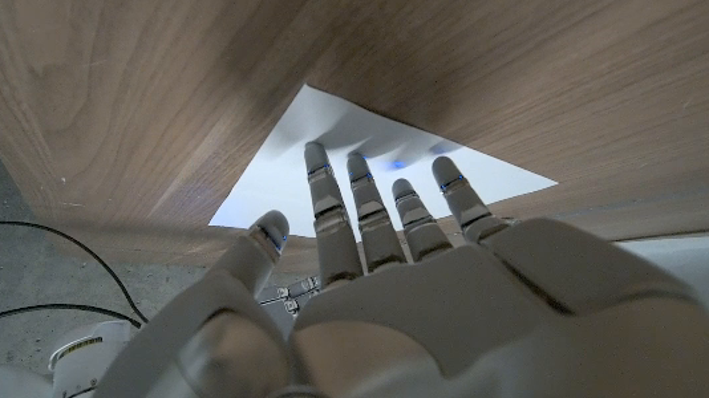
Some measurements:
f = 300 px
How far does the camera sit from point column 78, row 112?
The camera is 4.4 inches from point column 78, row 112.
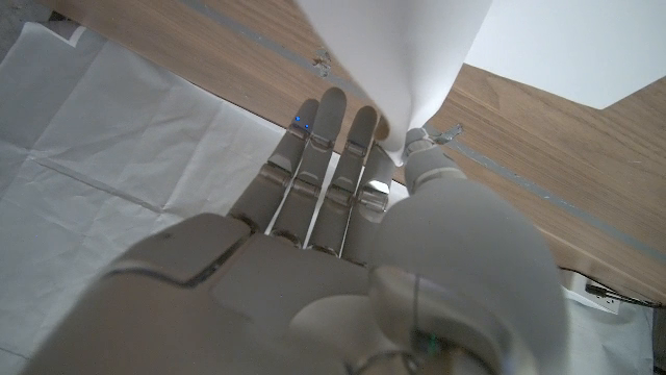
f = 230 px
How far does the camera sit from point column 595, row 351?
The camera is 23.1 inches from point column 595, row 351.
